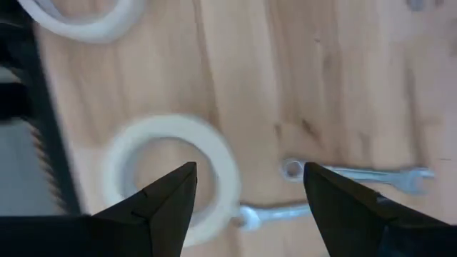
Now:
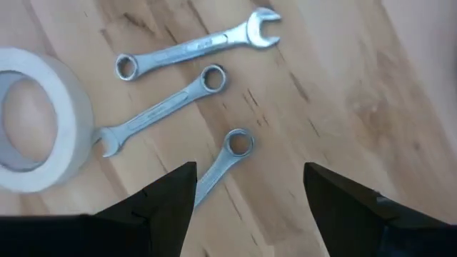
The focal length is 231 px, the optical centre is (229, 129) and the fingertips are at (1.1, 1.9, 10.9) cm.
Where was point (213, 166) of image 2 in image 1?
out of view
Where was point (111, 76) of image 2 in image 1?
[271, 167]
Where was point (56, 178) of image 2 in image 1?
[206, 238]
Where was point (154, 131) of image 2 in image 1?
[294, 223]
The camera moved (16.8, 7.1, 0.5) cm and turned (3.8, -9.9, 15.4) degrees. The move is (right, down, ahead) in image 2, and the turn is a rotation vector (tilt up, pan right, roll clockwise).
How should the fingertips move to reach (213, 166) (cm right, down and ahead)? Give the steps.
Same point in image 1: out of view, so can't triangulate
Estimated depth ≈ 17.0 cm
Right of the camera = (x − centre x) × depth ÷ focal length = (213 − 229) × 17.0 ÷ 231 = -1.2 cm
Down from the camera = (y − centre y) × depth ÷ focal length = (166 − 129) × 17.0 ÷ 231 = 2.7 cm
Offset = (right, down, depth) − fingertips = (-1.2, 2.7, 17.0) − (1.1, 1.9, 10.9) = (-2.3, 0.8, 6.1) cm
Between the fingers? no
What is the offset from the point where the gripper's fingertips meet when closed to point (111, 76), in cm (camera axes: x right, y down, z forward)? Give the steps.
Same point in image 1: (271, 167)
Lens distortion: small
With the camera's turn undone = (271, 167) rotated by (-3.8, 9.9, -15.4) degrees = (326, 166)
Parallax in x = 326 − 111 = 215 px
Pixels from centre = 326 − 229 = 97 px
Depth = (focal length × move right − pixels from centre × move ahead) ÷ parallax = (231 × 16.8 − 97 × 0.5) ÷ 215 = (3880.8 − 48.5) ÷ 215 = 3832.3 ÷ 215 = 17.8 cm
Right of the camera = (x − centre x) × depth ÷ focal length = (111 − 229) × 17.8 ÷ 231 = -9.1 cm
Down from the camera = (y − centre y) × depth ÷ focal length = (76 − 129) × 17.8 ÷ 231 = -4.1 cm
Offset = (right, down, depth) − fingertips = (-9.1, -4.1, 17.8) − (1.1, 1.9, 10.9) = (-10.2, -6.0, 6.9) cm
Between the fingers? no
